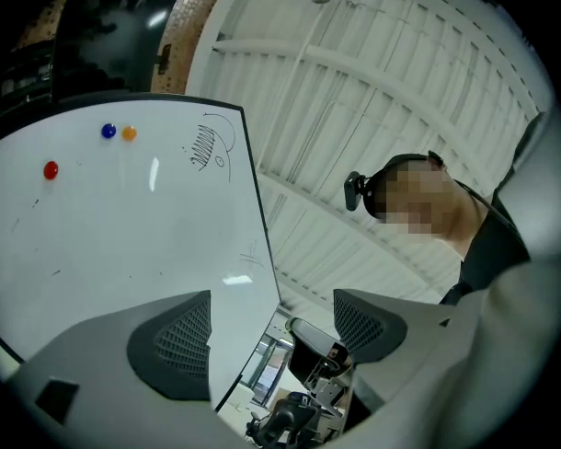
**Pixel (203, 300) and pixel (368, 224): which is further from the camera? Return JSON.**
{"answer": "pixel (368, 224)"}

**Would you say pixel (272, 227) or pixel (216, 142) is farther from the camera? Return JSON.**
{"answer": "pixel (272, 227)"}

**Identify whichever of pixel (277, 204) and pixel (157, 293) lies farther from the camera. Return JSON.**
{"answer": "pixel (277, 204)"}

